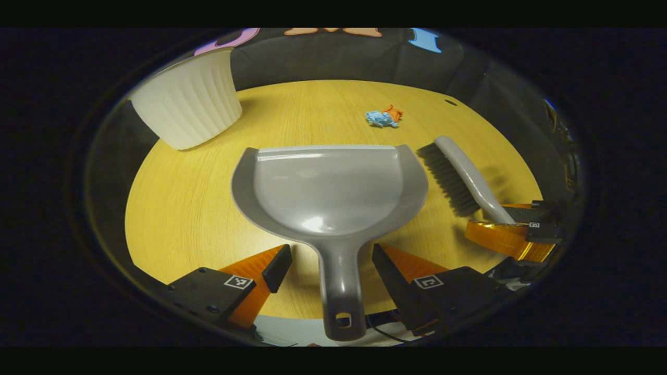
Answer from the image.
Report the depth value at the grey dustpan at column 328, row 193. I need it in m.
0.184 m
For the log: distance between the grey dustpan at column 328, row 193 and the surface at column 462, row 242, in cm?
18.9 cm
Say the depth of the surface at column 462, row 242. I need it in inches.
6.2 in
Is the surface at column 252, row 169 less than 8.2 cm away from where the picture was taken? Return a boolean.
false
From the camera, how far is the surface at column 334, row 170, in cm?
20.0 cm
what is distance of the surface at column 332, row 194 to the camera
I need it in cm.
18.4 cm
